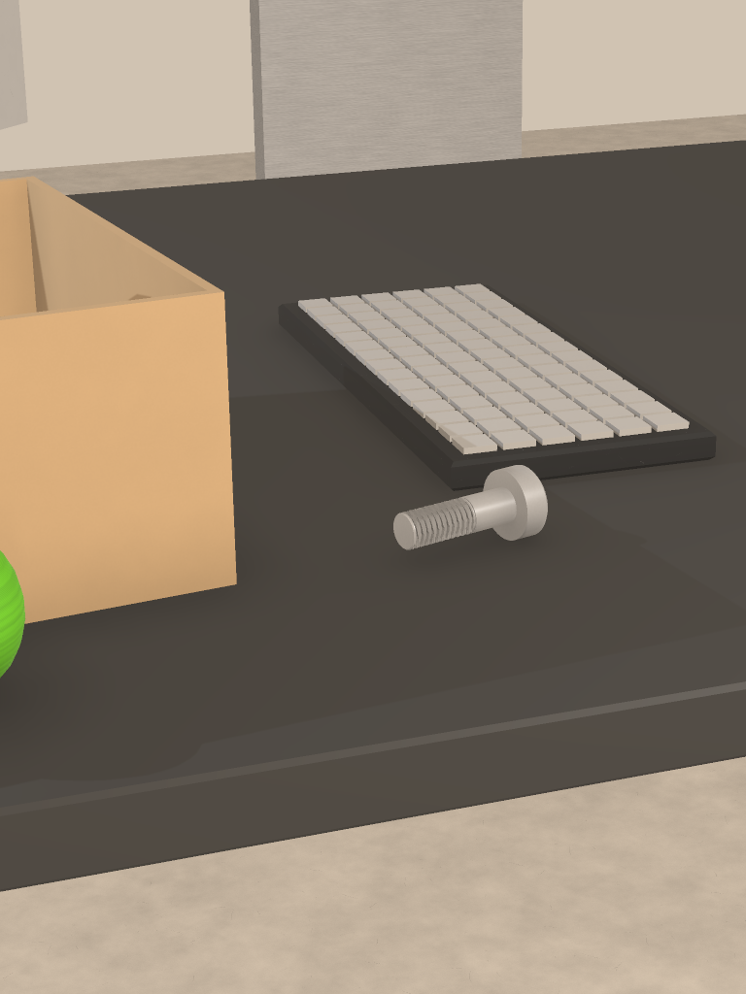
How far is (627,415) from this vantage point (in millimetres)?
957

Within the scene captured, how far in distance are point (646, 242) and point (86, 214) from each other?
1.827 ft

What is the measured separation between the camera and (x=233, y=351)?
1133mm

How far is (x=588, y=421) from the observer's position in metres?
0.95

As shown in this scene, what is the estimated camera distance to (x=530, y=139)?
559.5 cm

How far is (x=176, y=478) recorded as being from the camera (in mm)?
788

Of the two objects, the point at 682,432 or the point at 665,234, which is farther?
the point at 665,234

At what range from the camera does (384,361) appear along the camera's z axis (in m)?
1.05

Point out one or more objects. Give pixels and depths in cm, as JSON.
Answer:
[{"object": "bolt", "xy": [494, 508], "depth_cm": 83.9}]

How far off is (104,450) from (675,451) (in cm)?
29.3

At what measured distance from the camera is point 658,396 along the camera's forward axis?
1042 millimetres

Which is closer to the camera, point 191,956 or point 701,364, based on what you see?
point 701,364

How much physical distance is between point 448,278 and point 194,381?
20.74 inches

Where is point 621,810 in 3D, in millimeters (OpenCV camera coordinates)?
(249, 314, 2041)

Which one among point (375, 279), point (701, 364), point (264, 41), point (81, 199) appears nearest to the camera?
point (701, 364)

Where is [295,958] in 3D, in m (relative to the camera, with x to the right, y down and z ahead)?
(-0.068, 0.408, 1.798)

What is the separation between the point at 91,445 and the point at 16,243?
26.0 cm

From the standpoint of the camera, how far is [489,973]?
177.1 cm
